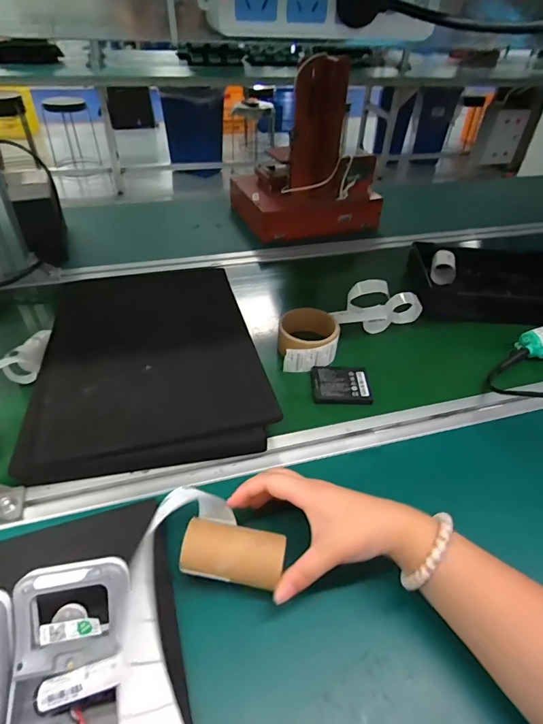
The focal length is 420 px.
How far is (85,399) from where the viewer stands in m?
0.470

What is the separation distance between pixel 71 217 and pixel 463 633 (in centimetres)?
91.9

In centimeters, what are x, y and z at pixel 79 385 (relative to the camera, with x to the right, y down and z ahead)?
(-21.9, 2.7, 48.4)

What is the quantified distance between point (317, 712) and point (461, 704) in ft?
0.349

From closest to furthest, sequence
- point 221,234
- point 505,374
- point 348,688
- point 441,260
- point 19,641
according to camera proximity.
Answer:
point 19,641, point 348,688, point 505,374, point 441,260, point 221,234

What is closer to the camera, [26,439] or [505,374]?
[26,439]

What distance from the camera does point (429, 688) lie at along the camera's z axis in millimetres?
319

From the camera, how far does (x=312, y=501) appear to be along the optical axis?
0.353 metres

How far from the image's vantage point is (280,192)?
87.6cm

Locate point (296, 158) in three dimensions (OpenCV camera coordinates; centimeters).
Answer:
(4.8, -39.8, 82.5)

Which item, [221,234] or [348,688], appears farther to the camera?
[221,234]

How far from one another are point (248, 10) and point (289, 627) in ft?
1.610

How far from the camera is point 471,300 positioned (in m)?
0.790

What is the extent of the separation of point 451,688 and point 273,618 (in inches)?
5.55

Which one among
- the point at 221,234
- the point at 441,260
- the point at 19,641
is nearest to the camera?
the point at 19,641

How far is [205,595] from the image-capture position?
361mm

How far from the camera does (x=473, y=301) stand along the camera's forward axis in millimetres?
788

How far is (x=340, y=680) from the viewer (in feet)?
1.050

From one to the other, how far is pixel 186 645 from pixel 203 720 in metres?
0.049

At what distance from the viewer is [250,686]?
1.028 feet

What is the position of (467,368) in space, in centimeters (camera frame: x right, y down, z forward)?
(29.1, 1.0, 62.8)

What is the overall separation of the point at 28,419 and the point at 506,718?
0.491 metres

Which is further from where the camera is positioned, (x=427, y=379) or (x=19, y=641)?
(x=427, y=379)
